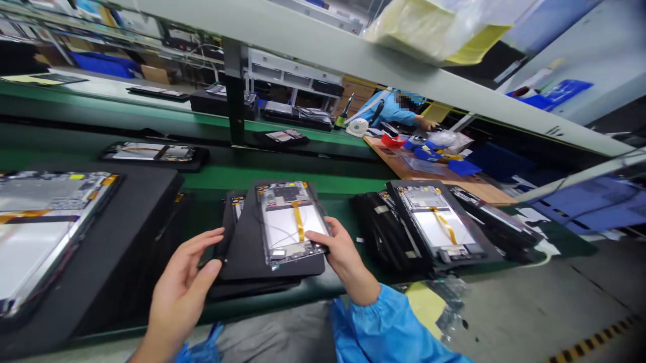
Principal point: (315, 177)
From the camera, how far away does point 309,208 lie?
0.327 m

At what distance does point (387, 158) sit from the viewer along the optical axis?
90.9 cm

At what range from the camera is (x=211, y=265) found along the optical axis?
0.174m

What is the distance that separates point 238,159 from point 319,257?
54.4cm

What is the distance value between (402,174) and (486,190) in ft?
1.731

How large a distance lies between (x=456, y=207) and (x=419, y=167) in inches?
22.47

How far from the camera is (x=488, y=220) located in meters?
0.393

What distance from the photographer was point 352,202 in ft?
1.761

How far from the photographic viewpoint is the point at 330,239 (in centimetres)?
27.2

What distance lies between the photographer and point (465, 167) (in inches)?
38.50

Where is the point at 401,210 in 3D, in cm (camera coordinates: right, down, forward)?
(20.2, 10.1, 36.7)

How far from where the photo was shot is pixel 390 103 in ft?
4.232

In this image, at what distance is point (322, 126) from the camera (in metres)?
1.052

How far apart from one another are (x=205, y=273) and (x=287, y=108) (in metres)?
1.151

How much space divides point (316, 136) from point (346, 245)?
2.708ft

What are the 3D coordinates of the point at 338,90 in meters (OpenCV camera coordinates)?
(0.368, -1.922, 2.582)

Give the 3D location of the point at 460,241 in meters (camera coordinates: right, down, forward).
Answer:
(0.291, 0.167, 0.314)
